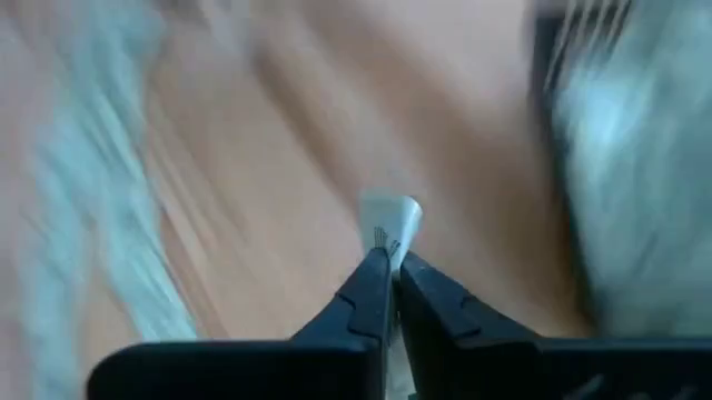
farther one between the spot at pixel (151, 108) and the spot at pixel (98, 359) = The spot at pixel (151, 108).
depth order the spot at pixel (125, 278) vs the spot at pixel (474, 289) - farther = The spot at pixel (125, 278).
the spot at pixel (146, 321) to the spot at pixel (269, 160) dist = 109 mm.
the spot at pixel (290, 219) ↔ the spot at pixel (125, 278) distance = 102 mm.
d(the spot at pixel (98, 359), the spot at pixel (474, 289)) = 202 mm.
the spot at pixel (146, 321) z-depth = 193 mm.
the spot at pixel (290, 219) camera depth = 192 mm.
